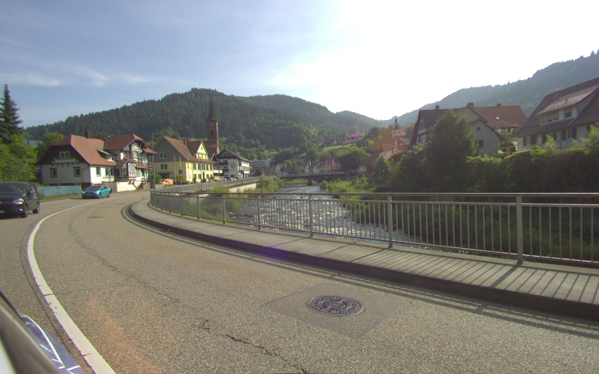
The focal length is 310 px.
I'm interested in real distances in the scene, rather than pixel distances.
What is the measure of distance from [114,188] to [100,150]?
9.23 meters

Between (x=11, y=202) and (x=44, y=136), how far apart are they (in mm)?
55830

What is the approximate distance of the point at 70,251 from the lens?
8.24 m

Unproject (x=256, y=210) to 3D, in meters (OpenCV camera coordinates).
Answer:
(-1.31, 0.79, 10.52)

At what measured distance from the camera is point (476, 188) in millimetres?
39939

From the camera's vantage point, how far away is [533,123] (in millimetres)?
47414

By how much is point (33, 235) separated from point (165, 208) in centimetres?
769

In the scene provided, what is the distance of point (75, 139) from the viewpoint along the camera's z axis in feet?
176

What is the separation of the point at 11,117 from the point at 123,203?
27256mm

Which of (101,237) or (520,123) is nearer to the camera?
(101,237)

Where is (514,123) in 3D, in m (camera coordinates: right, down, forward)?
(41.44, -11.53, 58.79)

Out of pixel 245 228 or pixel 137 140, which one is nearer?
pixel 245 228

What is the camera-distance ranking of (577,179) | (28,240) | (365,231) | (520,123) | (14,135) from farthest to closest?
(520,123), (14,135), (577,179), (28,240), (365,231)

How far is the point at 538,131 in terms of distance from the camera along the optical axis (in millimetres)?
43987

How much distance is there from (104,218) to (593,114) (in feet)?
164

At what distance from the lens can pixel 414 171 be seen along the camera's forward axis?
4788cm

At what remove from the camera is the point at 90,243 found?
371 inches

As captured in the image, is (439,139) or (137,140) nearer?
(439,139)

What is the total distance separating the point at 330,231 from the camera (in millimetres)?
8127

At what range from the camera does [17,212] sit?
685 inches

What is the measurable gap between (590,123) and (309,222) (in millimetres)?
44477

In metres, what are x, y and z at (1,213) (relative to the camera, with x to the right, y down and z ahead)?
(-15.96, 1.43, 16.93)

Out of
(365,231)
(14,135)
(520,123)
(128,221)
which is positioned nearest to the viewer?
(365,231)
